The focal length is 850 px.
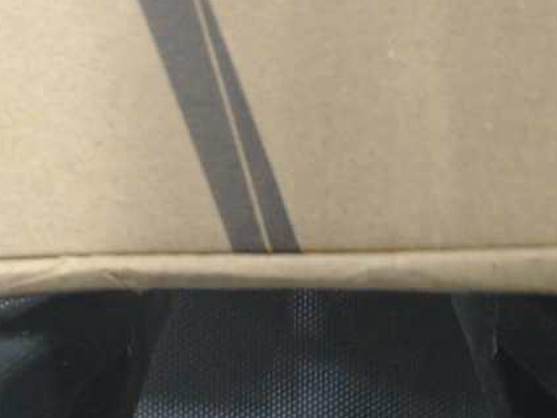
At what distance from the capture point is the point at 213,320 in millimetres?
173

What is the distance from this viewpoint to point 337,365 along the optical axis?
0.170 meters

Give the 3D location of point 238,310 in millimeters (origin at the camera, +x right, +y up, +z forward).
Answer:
(-8, -21, 172)

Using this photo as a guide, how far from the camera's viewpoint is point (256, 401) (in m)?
0.171

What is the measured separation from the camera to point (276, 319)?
0.171 metres

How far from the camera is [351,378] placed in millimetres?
169

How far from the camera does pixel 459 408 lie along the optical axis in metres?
0.168

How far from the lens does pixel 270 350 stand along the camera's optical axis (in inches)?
6.74

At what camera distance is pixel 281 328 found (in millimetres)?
171

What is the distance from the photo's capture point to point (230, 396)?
0.563 feet
